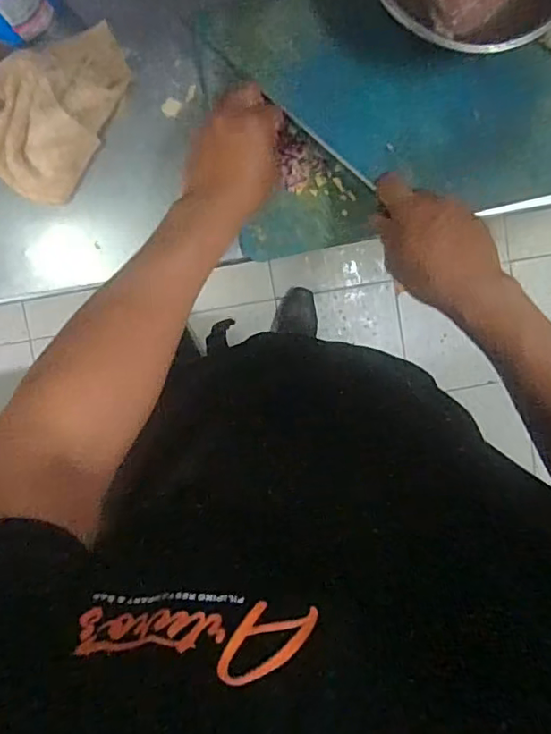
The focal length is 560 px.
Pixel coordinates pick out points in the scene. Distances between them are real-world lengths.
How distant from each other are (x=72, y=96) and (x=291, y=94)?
19.5 centimetres

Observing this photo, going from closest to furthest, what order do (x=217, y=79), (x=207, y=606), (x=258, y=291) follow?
(x=207, y=606) < (x=217, y=79) < (x=258, y=291)

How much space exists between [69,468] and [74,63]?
366 mm

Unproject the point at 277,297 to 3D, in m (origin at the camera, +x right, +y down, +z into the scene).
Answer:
(0.004, -0.167, 1.307)

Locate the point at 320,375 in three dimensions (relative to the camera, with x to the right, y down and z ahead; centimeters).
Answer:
(4.6, 0.7, 57.8)

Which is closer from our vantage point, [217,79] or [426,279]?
[426,279]

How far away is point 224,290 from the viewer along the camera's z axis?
4.263 feet

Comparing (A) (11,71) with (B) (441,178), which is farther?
(B) (441,178)

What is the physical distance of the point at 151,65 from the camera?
0.498 metres

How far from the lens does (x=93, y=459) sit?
0.334 meters

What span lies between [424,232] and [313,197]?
0.123m

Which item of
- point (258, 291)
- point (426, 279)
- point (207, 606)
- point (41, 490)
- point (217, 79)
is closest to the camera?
point (207, 606)

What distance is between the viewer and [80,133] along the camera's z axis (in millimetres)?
468

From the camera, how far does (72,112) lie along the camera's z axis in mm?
459

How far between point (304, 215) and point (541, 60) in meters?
0.263

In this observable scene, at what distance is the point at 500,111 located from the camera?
0.525 m

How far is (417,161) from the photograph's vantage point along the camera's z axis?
1.736 feet

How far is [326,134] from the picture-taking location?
1.679 feet

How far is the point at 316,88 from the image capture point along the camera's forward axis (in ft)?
1.655

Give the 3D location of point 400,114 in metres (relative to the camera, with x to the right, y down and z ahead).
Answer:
(0.119, -0.242, 0.522)

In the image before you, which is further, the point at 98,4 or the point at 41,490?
the point at 98,4

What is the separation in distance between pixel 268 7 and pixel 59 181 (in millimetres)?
250

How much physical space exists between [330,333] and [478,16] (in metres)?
0.902
